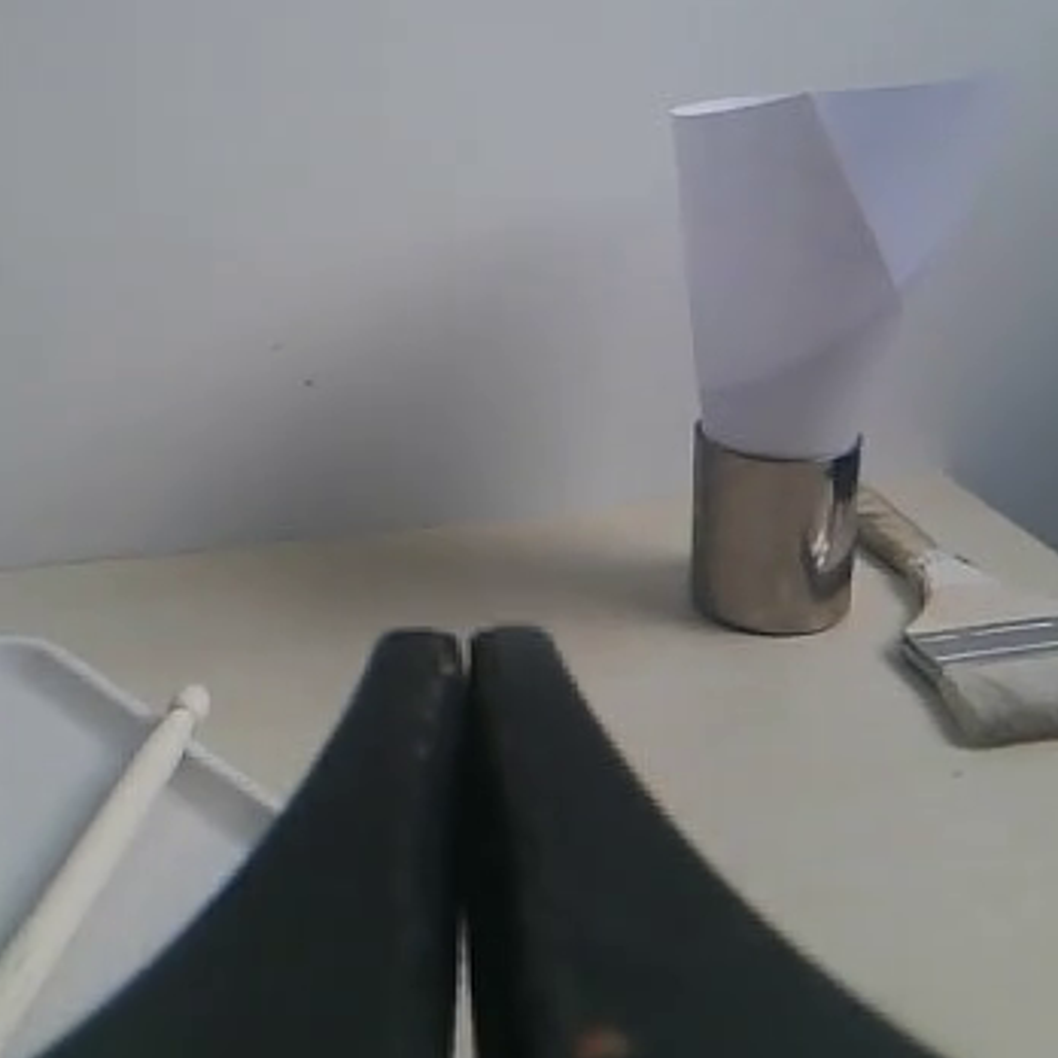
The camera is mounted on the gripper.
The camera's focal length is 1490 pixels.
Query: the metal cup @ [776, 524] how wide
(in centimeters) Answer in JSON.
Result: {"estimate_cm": 6.8}
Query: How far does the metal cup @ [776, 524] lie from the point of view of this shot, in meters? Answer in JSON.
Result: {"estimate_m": 0.609}
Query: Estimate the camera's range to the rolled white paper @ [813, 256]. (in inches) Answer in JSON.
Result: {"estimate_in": 21.4}
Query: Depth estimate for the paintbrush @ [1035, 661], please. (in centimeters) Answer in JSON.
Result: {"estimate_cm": 58.0}
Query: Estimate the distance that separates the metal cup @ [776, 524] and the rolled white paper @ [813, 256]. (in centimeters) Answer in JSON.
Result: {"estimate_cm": 12.4}
